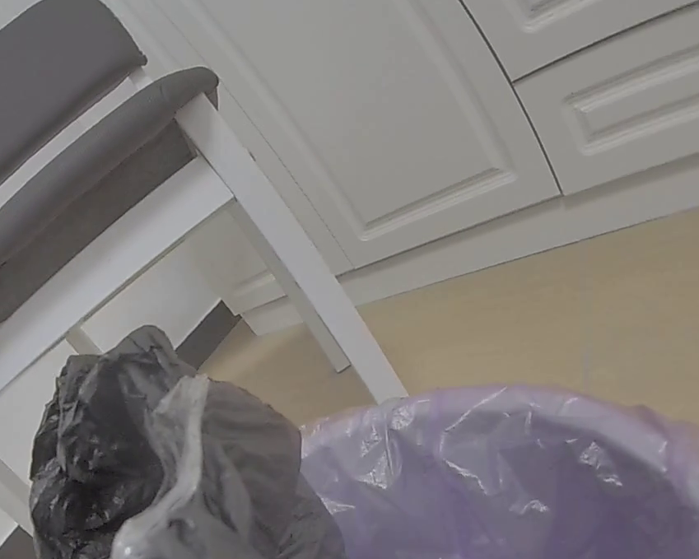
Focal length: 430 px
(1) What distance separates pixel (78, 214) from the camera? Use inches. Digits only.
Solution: 9.8
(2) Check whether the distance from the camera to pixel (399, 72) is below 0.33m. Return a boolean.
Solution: False
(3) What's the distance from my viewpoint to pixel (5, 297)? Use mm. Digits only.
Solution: 238
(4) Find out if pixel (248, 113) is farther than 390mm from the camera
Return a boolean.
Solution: True
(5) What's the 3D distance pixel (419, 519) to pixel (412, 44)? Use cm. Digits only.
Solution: 62.7
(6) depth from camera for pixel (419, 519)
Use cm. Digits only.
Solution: 16.9
